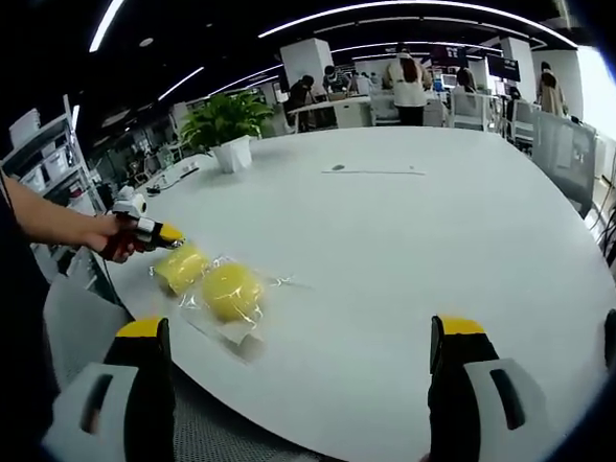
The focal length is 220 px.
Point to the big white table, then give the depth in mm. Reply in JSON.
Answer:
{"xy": [403, 248], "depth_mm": 307}

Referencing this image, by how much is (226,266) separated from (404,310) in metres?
0.24

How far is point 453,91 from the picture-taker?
1659 mm

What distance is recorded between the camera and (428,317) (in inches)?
8.23

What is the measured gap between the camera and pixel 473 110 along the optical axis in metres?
1.63

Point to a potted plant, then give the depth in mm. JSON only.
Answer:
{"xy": [226, 134], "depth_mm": 729}

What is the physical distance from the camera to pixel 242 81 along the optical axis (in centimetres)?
537.1

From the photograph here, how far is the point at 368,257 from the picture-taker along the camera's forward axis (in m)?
0.31

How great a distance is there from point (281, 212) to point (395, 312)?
0.32 m

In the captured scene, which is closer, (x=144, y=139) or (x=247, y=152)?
(x=247, y=152)

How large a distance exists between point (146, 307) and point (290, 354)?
0.29m

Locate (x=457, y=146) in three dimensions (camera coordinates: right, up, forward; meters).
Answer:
(0.531, 0.290, 0.605)

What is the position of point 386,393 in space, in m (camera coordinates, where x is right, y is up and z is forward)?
(0.075, -0.153, 0.156)

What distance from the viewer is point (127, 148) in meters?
4.18

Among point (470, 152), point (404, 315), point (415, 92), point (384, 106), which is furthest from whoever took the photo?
point (384, 106)

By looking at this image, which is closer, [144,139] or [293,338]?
[293,338]

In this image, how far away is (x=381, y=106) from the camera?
268.4cm

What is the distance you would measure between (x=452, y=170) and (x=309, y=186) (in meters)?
0.39

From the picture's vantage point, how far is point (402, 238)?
0.32m
